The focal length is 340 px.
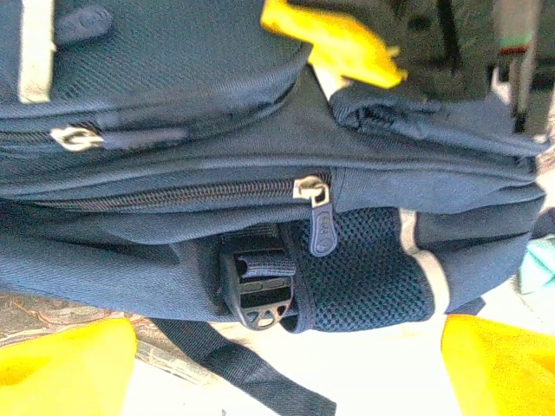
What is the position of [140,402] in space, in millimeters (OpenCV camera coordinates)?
(-83, 114, 198)

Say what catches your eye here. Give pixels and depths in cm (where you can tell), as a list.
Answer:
- mesh pocket (368, 277)
- black buckle (258, 293): 14.8 cm

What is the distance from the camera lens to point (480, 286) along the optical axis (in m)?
0.20

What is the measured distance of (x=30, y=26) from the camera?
0.397 feet

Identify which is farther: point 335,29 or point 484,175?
point 484,175

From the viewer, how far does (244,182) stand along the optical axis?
13.9 cm

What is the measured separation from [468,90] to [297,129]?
6.3 cm

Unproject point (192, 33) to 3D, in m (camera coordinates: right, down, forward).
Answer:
(-0.035, -0.068, 0.131)

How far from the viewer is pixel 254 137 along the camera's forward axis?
0.13 metres

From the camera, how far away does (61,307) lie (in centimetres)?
20.7

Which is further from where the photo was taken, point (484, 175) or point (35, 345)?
point (484, 175)

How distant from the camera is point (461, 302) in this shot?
193mm

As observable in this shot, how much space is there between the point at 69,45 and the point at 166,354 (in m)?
0.18

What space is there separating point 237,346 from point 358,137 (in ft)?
0.52

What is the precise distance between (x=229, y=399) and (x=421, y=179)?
0.18 meters

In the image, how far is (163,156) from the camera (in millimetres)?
127

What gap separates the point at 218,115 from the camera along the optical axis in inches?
5.05

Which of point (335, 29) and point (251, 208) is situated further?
point (251, 208)
